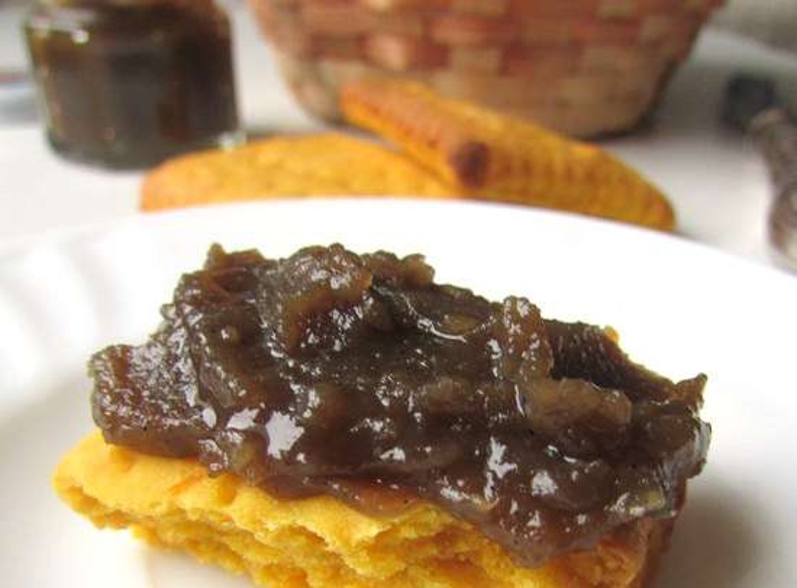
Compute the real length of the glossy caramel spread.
About 79 millimetres, I think.

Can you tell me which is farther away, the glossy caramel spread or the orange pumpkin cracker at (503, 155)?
The orange pumpkin cracker is farther.

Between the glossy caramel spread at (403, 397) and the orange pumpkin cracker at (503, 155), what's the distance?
roughly 111 millimetres

